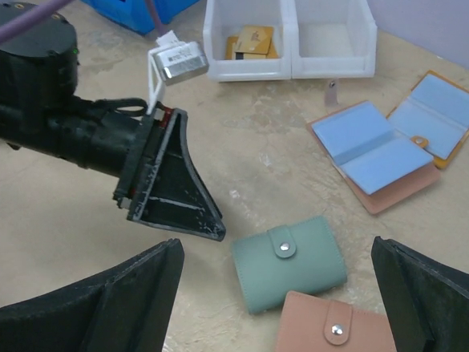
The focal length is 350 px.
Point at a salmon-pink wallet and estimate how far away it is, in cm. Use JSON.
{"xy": [327, 329], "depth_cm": 31.1}
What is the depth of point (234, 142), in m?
0.470
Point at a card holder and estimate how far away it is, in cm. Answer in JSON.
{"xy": [289, 257], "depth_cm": 34.9}
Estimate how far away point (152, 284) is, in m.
0.112
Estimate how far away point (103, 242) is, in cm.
38.8
